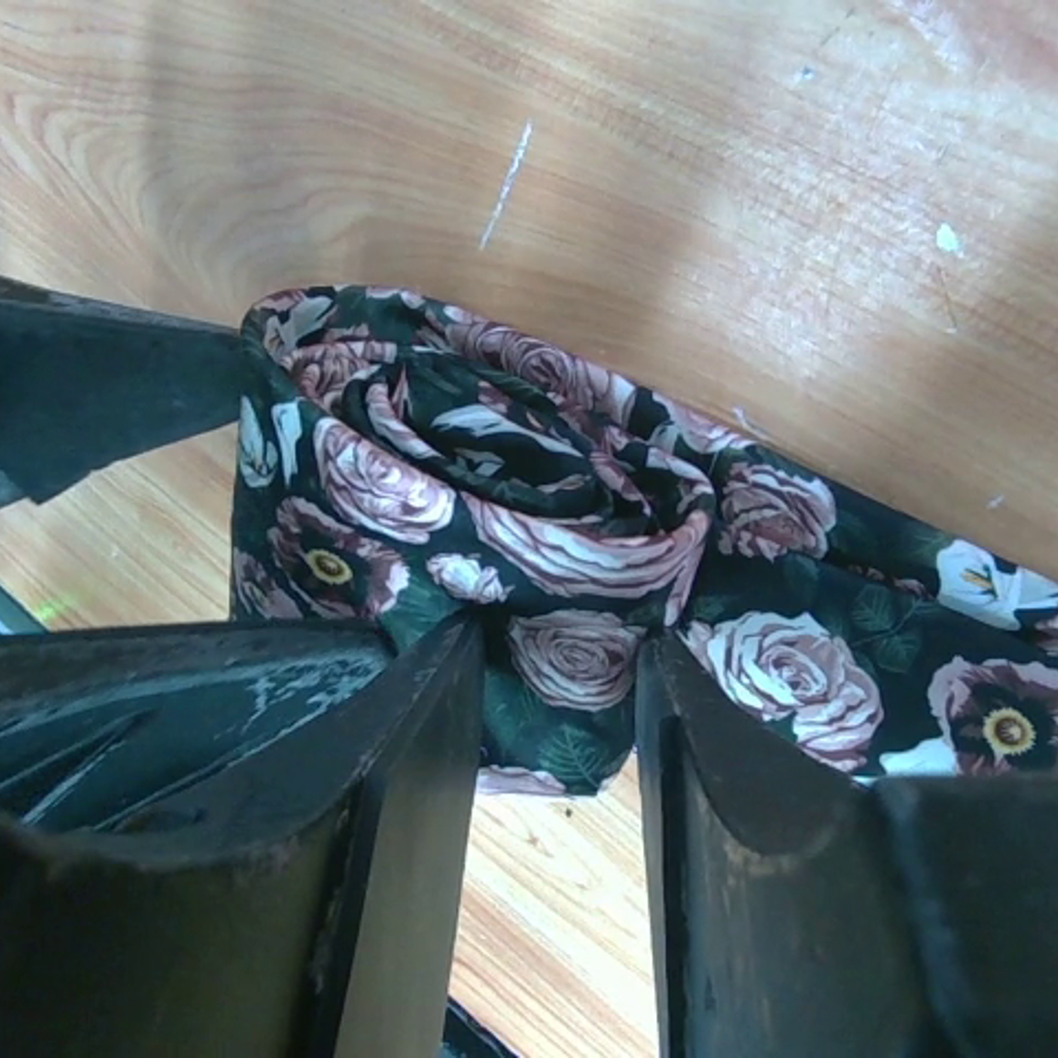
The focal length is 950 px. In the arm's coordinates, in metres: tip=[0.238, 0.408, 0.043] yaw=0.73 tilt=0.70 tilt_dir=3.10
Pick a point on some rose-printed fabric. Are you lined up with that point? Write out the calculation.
Rose-printed fabric: at (470, 474)
Going straight down, the gripper lands at: (556, 637)
Error right in the picture ≈ -0.008 m
Error up in the picture ≈ 0.029 m
Picture right, in the arm's axes = (cos(yaw), sin(yaw)) = (cos(0.73), sin(0.73)) = (0.745, 0.667)
Picture up, in the arm's axes = (-sin(yaw), cos(yaw)) = (-0.667, 0.745)
Move = error right · picture right + error up · picture up = -0.008 · (0.745, 0.667) + 0.029 · (-0.667, 0.745) = (-0.025, 0.016) m
Target = tip + move = (0.238, 0.408) + (-0.025, 0.016) = (0.213, 0.424) m
Distance to move = √((-0.025)² + 0.016²) = 0.030 m
Lined up (within 0.02 m)? 0.030 ≥ 0.02, so no
